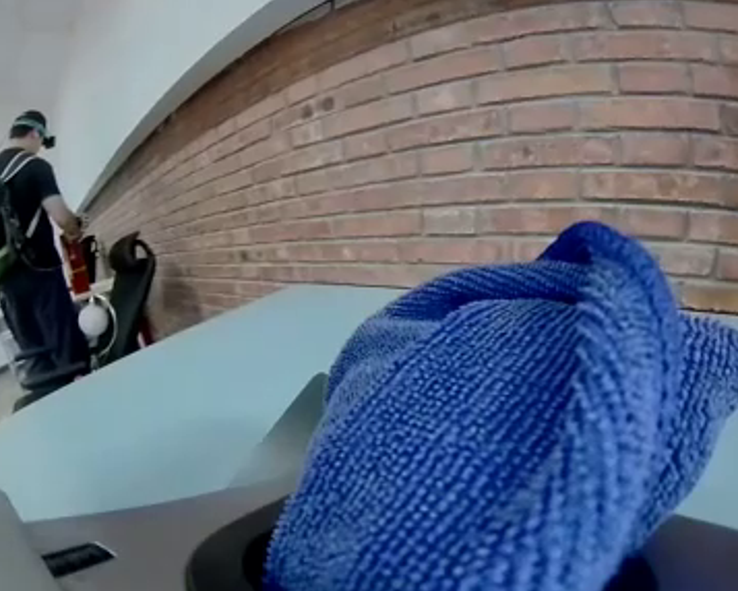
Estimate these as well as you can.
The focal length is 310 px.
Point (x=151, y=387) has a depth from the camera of 0.422 meters.
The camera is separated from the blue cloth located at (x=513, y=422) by 0.047 meters.
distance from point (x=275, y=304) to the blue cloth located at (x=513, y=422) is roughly 0.726 meters
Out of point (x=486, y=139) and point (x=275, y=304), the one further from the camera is point (x=275, y=304).
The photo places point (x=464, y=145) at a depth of 0.523 meters.
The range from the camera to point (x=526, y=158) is 0.464 meters.
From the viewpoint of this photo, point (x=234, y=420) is 0.324 meters away.
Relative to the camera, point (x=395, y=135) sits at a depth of 0.600 meters.
